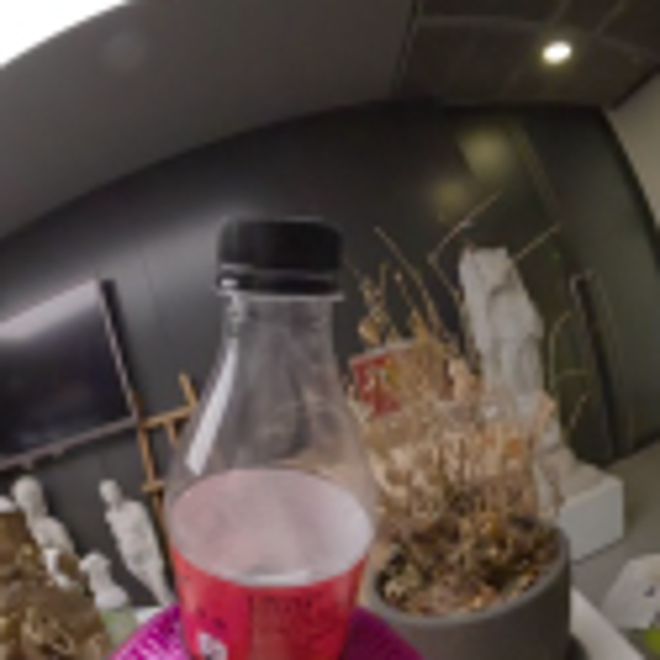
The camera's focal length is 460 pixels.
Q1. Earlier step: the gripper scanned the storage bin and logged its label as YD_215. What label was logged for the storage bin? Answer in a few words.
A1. YD_215

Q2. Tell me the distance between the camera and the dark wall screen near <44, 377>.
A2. ~2.32 m

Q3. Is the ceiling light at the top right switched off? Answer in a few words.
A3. No, it's lit.

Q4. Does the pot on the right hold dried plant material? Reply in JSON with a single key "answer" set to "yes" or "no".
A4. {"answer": "yes"}

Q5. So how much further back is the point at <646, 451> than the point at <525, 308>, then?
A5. ~0.64 m

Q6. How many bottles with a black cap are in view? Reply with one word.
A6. One

